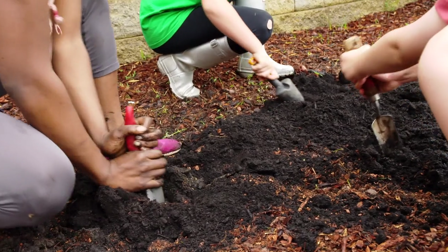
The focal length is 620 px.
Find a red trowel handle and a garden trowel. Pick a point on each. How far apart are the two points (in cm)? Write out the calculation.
Red trowel handle: pixel (369, 81), depth ≈ 137.0 cm
Garden trowel: pixel (373, 95), depth ≈ 140.5 cm
Offset in the image plane ≈ 3.4 cm
Depth offset = 140.5 - 137.0 = 3.5 cm
Distance = sqrt(offset in the image plane^2 + depth offset^2) = sqrt(3.4^2 + 3.5^2) = 4.9 cm
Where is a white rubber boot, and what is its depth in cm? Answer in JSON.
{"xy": [192, 61], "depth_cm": 189.9}
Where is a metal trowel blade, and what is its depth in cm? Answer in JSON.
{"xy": [385, 132], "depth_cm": 144.4}
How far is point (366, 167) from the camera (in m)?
1.380
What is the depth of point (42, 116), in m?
1.183
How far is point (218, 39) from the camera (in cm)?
186.7
